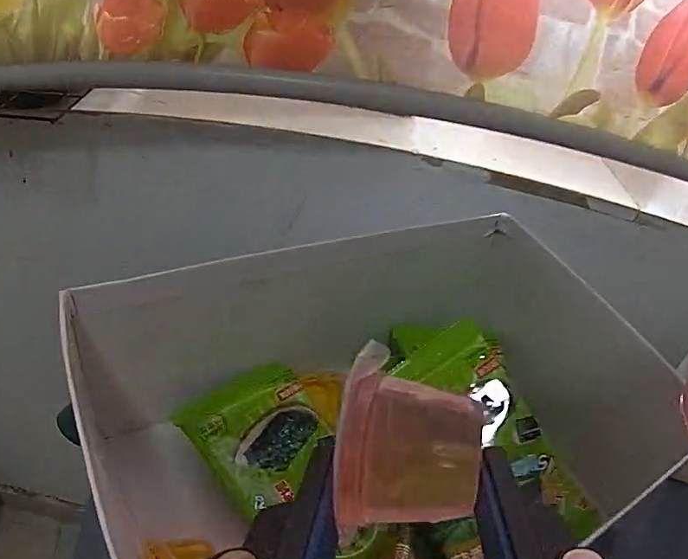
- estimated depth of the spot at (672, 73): 13 in.
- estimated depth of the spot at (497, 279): 15 in.
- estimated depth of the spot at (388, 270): 13 in.
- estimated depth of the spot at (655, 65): 13 in.
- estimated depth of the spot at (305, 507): 4 in.
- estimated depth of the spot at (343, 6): 12 in.
